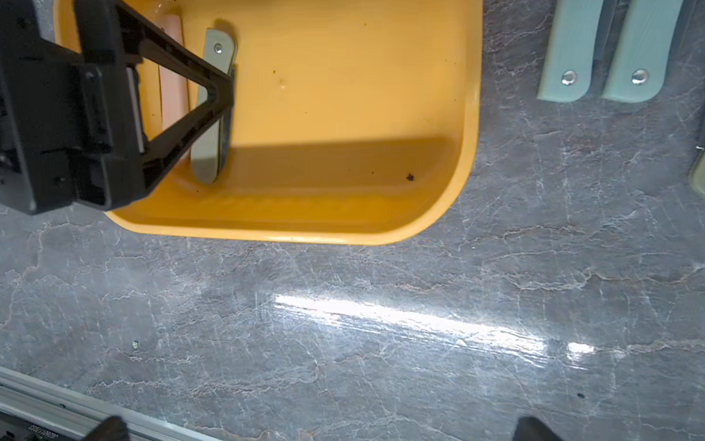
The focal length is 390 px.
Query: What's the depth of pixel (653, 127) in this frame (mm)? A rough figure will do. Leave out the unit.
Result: 208
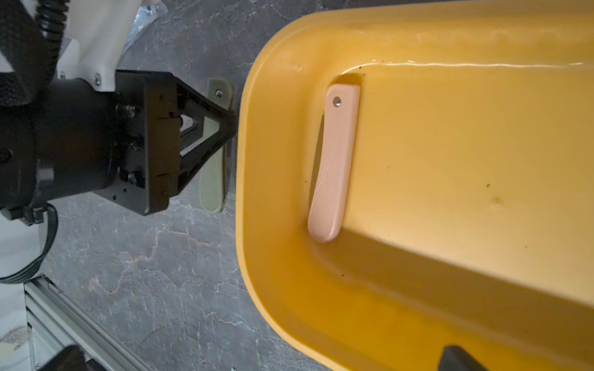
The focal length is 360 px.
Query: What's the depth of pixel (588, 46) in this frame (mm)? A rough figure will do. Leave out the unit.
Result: 164
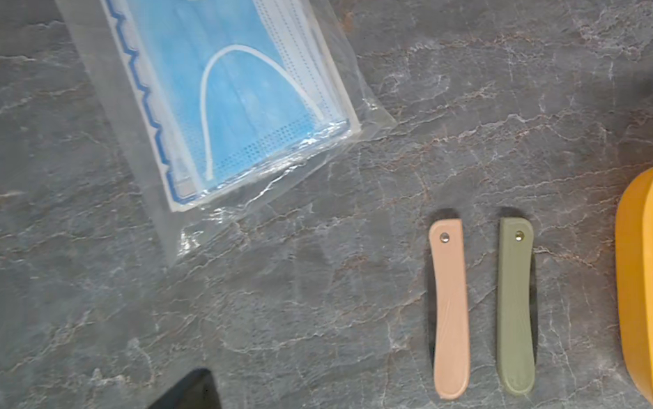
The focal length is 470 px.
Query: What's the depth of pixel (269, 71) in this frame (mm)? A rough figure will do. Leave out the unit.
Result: 309
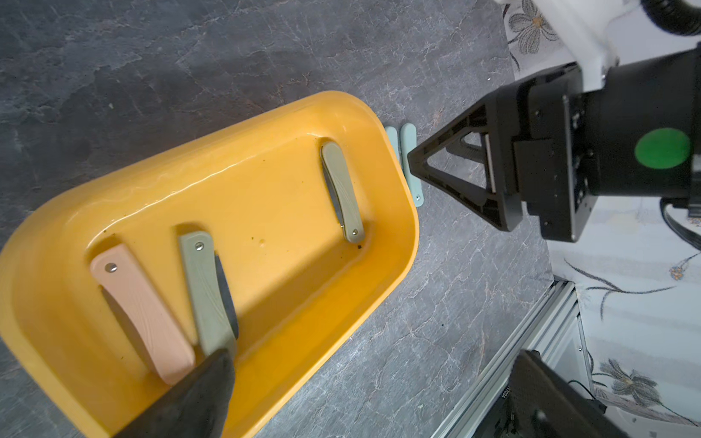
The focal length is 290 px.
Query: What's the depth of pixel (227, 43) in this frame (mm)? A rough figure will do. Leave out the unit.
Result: 242
